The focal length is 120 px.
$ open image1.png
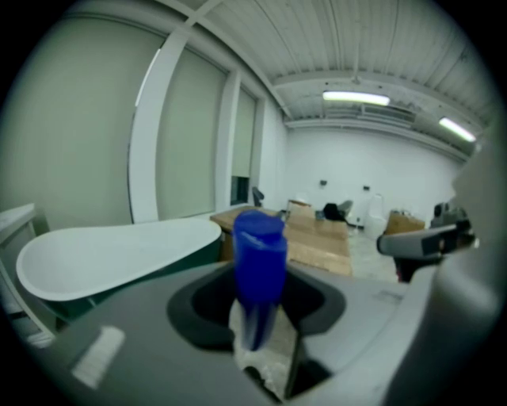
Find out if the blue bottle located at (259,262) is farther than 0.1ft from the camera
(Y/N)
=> Y
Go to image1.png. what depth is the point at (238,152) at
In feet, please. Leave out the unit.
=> 5.8
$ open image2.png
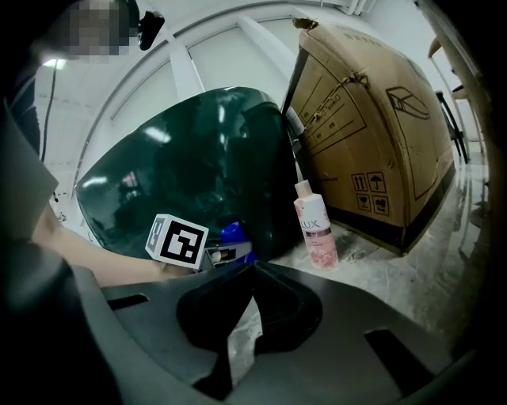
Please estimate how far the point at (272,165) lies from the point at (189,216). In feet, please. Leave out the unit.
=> 0.8
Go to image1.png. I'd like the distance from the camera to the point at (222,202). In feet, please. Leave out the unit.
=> 5.0
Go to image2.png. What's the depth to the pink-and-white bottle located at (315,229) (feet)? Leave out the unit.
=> 0.7
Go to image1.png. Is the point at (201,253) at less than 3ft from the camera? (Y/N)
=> Y
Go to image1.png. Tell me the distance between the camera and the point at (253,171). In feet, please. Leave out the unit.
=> 7.0
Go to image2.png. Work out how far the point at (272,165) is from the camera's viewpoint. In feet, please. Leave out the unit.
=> 1.0
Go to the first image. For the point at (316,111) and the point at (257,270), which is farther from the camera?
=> point at (316,111)
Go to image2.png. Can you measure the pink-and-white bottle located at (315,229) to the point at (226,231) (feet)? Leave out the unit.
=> 0.6
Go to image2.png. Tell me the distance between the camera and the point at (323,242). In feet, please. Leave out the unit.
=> 0.7
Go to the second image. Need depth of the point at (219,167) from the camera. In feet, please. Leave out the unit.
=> 0.9
